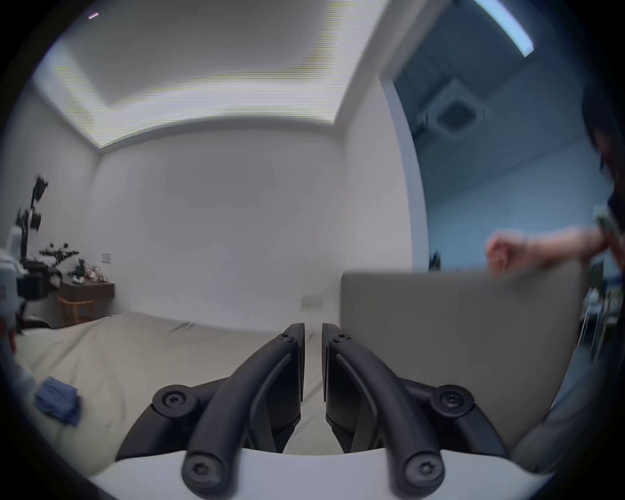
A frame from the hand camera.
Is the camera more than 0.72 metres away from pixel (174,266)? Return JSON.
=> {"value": true}
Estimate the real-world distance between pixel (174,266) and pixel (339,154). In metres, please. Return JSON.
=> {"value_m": 1.85}
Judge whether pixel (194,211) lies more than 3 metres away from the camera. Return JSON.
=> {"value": false}
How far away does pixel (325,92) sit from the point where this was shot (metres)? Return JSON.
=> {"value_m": 1.26}
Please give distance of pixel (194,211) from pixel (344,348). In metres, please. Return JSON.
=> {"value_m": 1.71}
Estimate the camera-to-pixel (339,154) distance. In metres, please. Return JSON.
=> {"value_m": 1.67}
